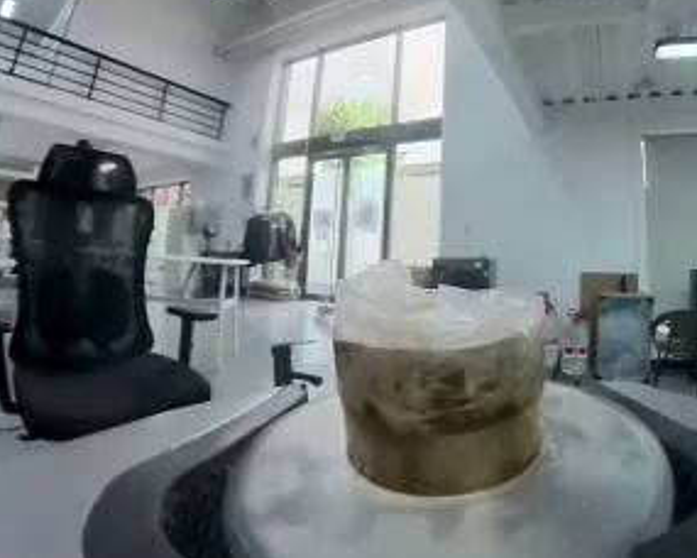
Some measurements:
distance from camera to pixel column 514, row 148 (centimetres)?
371.1 cm

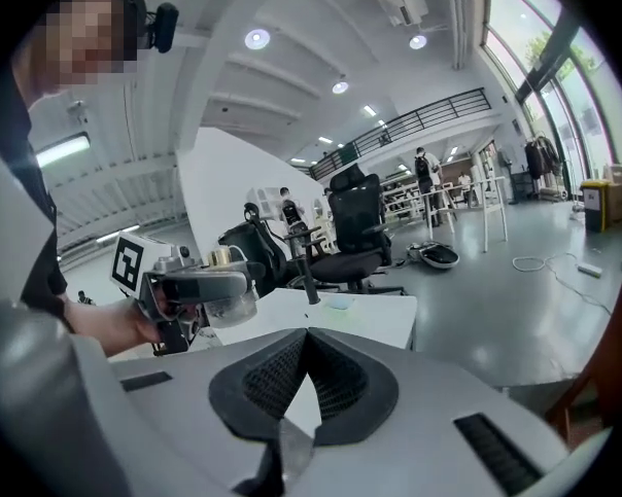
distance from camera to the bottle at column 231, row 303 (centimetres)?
15.7 cm

